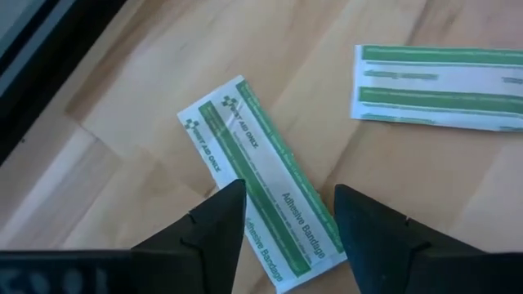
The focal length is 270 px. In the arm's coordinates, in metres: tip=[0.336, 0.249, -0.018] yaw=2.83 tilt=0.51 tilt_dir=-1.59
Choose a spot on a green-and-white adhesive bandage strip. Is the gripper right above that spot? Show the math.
Green-and-white adhesive bandage strip: at (257, 176)
Going straight down, the gripper lands at: (288, 195)
Error right in the image ≈ -0.013 m
Error up in the image ≈ 0.008 m
Image right, in the arm's axes = (cos(yaw), sin(yaw)) = (cos(2.83), sin(2.83)) = (-0.952, 0.307)
Image up, in the arm's axes = (-sin(yaw), cos(yaw)) = (-0.307, -0.952)
Move = error right × image right + error up × image up = -0.013 × (-0.952, 0.307) + 0.008 × (-0.307, -0.952) = (0.010, -0.012) m
Target = tip + move = (0.336, 0.249) + (0.010, -0.012) = (0.346, 0.237) m
Length of the move = √(0.010² + (-0.012)²) = 0.016 m
Lined up (within 0.02 m)? 0.016 < 0.02, so yes
